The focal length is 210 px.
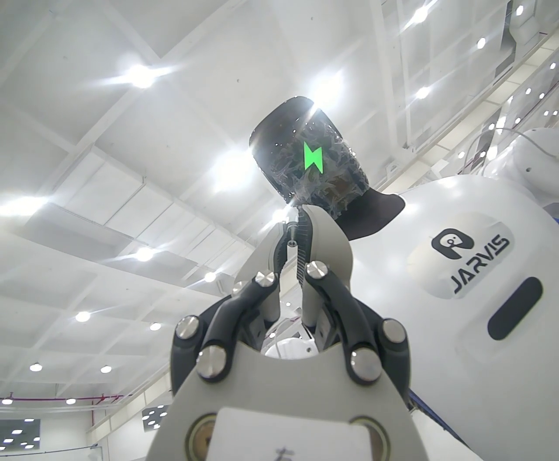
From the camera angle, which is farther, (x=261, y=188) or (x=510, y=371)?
(x=261, y=188)

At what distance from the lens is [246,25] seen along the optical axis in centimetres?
276.1

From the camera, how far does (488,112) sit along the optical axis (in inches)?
149.19

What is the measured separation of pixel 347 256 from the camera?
0.10 metres

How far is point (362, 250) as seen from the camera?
10.90 inches

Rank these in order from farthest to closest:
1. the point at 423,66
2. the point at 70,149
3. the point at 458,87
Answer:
the point at 458,87 > the point at 423,66 > the point at 70,149

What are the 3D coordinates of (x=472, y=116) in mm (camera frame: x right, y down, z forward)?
(3695, -2112, 4057)

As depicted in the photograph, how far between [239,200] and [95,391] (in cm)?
757.7

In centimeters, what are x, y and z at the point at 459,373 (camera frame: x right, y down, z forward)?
(16.0, 14.2, 18.5)

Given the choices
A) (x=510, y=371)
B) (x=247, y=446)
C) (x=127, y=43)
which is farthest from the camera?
(x=127, y=43)

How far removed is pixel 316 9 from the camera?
2803mm

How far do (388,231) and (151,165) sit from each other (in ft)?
15.12

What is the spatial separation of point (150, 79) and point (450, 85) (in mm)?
5410

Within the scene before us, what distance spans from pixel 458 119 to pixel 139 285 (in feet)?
25.95

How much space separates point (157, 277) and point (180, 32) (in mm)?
5112

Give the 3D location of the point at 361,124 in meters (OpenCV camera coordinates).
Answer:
(1.502, -1.970, 4.234)

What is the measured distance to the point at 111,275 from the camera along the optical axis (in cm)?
431.9

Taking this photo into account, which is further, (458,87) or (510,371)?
(458,87)

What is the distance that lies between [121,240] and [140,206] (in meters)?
1.16

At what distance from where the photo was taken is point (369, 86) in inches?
147.68

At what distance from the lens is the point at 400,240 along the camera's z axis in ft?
0.80

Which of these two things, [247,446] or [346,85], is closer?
[247,446]

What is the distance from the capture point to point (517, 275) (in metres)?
0.18
